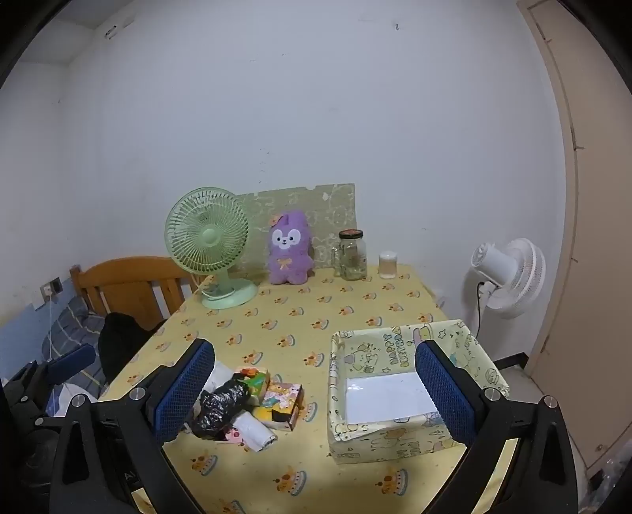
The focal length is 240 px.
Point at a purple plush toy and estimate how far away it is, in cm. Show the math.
Pixel: (290, 263)
Edge pixels: (290, 211), (290, 282)
Span in the image = 282 - 211 = 71 px
True span ~ 22.2 cm
Distance = focal length * true span / span in the image = 240 * 22.2 / 71 = 75.0 cm
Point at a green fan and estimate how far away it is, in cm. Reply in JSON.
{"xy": [207, 223], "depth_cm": 51.1}
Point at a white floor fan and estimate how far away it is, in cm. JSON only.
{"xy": [514, 270], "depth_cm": 58.9}
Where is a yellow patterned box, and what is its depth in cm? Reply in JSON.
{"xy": [374, 352], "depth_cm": 32.1}
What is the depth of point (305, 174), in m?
0.72
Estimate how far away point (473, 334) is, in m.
0.75
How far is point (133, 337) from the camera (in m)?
0.75
